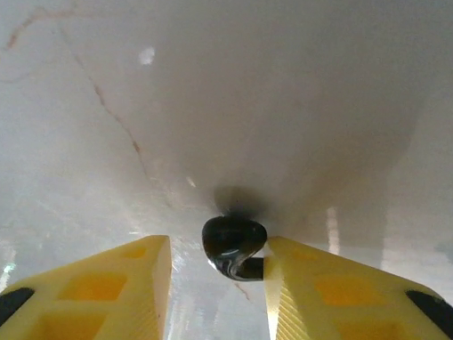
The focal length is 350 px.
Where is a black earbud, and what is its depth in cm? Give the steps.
Pixel: (235, 242)
Edges: (203, 247), (263, 247)
Span in the image = 263 - 203 = 60 px
Physical span ≈ 1.5 cm
Depth = focal length × physical span / span in the image = 350 × 1.5 / 60 = 8.8 cm
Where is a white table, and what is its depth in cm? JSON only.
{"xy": [198, 47], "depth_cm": 6.1}
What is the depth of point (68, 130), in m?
0.09
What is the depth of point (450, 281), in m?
0.09
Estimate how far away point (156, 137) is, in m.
0.08
